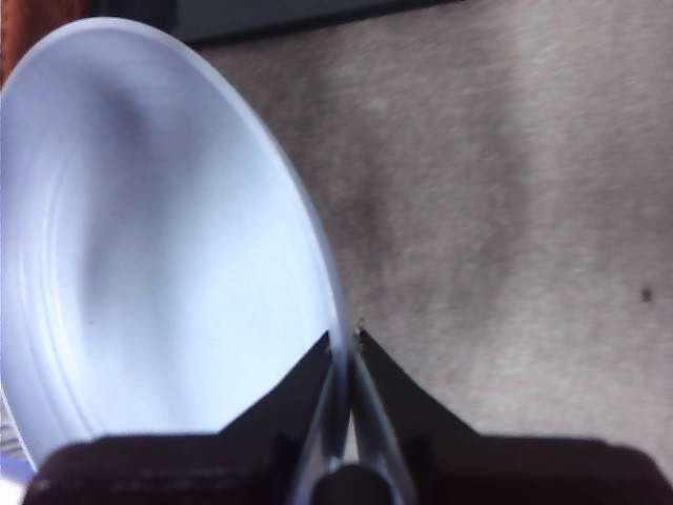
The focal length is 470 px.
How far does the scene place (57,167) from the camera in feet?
0.648

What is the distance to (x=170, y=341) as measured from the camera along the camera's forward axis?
7.63 inches

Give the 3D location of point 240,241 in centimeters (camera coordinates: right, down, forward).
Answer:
(-3.7, -0.3, 16.7)

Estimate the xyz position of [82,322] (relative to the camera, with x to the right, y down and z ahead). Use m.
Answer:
(-0.117, 0.032, 0.213)

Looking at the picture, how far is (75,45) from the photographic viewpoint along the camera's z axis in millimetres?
158

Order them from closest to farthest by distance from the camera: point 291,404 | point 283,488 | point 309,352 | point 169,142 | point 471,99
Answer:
point 283,488
point 291,404
point 309,352
point 169,142
point 471,99

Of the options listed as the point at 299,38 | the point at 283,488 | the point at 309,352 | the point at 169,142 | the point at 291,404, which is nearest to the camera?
the point at 283,488

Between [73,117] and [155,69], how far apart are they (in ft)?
0.166

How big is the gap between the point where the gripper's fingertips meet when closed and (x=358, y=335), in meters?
0.008

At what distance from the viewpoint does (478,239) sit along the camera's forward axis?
202mm

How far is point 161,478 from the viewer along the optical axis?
0.173 feet

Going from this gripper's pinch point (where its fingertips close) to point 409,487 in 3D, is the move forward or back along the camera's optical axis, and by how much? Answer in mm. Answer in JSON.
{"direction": "back", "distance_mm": 54}

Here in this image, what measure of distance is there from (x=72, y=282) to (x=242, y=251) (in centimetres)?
9.8

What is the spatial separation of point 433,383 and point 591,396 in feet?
0.201

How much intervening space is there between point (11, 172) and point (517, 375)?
225 millimetres

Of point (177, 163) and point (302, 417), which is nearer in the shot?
point (302, 417)

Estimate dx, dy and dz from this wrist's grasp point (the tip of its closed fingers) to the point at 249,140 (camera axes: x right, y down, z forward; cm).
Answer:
(-3.1, -6.4, 2.4)

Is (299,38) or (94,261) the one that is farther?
(299,38)

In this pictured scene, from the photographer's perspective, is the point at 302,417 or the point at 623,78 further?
the point at 623,78

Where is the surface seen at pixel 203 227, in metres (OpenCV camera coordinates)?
(-0.053, -0.009, 0.177)

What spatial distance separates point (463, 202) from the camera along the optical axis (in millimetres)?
206

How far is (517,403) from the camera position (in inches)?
7.61

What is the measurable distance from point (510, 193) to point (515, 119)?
0.100ft

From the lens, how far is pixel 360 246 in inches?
8.95

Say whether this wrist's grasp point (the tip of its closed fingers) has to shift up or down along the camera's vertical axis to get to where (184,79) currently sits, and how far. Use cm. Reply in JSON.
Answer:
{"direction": "up", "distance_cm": 8.4}

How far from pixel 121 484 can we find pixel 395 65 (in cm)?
20.9

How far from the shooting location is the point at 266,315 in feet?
0.538
